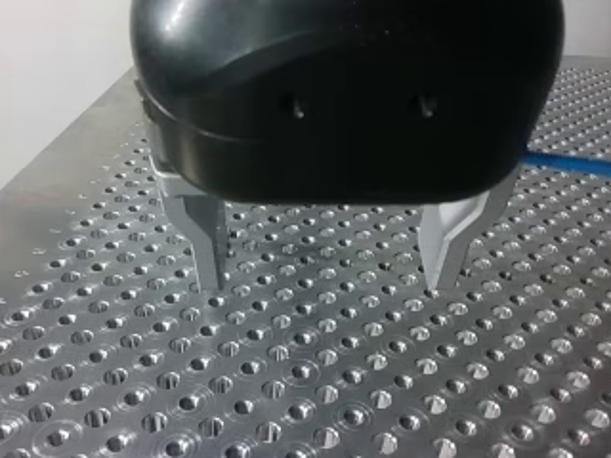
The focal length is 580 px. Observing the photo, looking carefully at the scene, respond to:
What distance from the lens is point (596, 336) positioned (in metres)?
0.258

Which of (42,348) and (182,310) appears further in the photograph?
(182,310)

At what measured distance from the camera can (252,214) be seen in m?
0.331

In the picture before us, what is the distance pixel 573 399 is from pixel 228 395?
131mm

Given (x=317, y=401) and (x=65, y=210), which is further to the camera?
(x=65, y=210)

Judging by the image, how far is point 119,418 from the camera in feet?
0.654

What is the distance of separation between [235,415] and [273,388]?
0.75 inches

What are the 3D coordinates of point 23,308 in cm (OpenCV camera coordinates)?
(-12.2, 3.4, 24.7)

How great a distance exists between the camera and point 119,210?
1.065 ft

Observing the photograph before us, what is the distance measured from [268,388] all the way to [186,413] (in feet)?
0.105

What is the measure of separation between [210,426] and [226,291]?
7.8 cm

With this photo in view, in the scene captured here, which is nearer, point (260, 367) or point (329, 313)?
point (260, 367)

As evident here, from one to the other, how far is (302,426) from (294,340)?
45 mm

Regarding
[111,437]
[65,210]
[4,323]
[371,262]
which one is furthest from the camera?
[65,210]

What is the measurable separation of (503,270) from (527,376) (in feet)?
0.253

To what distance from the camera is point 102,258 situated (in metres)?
0.284

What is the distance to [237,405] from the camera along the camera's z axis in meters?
0.209

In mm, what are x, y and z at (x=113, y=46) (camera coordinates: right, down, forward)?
(-385, -365, 1164)

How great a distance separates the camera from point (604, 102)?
55.9 cm

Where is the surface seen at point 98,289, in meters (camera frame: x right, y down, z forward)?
(-0.095, 0.028, 0.262)

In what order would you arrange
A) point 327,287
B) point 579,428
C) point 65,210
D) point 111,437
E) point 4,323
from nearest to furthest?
point 111,437, point 579,428, point 4,323, point 327,287, point 65,210

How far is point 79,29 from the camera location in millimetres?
1148

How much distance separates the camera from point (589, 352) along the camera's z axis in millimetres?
249
